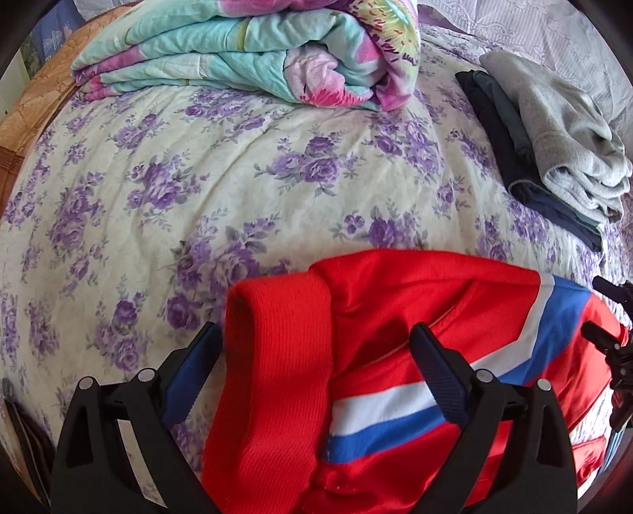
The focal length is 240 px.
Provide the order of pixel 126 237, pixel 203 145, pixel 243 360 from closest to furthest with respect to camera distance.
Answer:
1. pixel 243 360
2. pixel 126 237
3. pixel 203 145

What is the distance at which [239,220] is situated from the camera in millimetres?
129

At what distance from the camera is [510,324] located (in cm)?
12.6

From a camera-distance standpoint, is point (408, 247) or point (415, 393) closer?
point (415, 393)

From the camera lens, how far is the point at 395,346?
0.102 metres

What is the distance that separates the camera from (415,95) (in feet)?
0.603

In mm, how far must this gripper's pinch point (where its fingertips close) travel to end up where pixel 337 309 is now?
38

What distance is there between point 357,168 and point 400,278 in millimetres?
76

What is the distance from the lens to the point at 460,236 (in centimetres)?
15.1

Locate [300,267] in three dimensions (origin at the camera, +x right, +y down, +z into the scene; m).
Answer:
(-0.006, 0.004, 0.121)

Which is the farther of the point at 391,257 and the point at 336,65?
the point at 336,65

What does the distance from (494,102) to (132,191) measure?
0.379m

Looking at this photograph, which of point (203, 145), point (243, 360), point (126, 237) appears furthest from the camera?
point (203, 145)

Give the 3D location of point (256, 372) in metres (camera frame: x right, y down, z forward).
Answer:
(-0.019, 0.038, 0.074)

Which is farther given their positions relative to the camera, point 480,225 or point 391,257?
point 480,225

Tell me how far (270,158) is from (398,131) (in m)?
0.098

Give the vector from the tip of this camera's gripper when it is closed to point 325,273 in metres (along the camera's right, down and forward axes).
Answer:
(0.005, -0.029, -0.029)

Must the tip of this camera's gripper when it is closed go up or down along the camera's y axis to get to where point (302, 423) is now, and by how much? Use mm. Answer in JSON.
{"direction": "down", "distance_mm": 29}

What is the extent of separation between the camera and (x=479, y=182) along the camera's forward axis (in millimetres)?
172

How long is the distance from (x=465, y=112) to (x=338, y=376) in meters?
0.310

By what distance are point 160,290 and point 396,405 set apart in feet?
0.444

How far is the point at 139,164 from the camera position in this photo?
0.446 ft

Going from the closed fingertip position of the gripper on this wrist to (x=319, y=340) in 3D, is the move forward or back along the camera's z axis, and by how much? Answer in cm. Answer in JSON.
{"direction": "back", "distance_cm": 4.2}

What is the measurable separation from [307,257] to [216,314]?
55mm

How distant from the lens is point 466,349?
4.59 inches

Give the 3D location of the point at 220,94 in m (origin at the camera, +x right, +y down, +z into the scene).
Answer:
(-0.082, -0.145, 0.166)

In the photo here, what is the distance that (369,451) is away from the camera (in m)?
0.084
